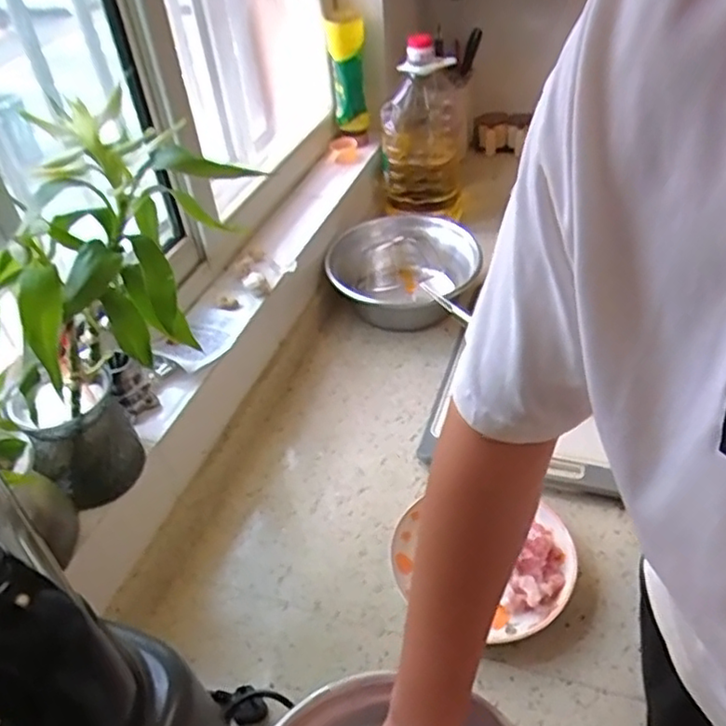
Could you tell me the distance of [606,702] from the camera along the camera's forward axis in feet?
2.030

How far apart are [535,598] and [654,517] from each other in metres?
0.321

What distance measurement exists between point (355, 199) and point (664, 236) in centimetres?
95.8

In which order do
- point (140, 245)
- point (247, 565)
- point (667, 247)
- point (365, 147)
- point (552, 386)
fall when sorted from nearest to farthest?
point (667, 247), point (552, 386), point (140, 245), point (247, 565), point (365, 147)

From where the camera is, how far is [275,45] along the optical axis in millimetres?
1250

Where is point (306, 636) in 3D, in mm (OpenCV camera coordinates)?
(-60, 293, 703)

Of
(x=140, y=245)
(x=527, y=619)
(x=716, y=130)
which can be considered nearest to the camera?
(x=716, y=130)

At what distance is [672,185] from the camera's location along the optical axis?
276mm

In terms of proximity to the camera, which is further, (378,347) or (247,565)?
(378,347)

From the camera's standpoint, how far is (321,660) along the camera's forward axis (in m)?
0.680

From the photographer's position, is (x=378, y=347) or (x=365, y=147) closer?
(x=378, y=347)

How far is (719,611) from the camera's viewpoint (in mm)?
384

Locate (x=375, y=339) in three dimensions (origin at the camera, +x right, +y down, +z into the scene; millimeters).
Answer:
(20, -38, 1064)

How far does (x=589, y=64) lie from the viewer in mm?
283

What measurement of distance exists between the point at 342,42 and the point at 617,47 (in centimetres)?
100.2

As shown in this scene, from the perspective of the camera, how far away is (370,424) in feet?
3.025

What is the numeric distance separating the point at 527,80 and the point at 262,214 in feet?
2.862

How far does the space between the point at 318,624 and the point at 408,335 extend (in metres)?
0.497

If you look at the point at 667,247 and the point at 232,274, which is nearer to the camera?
the point at 667,247

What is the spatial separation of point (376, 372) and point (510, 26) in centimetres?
101.6

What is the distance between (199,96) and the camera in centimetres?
110.1

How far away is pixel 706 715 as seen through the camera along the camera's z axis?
1.676 ft

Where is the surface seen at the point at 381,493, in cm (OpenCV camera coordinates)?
(2.3, 16.5, 83.0)
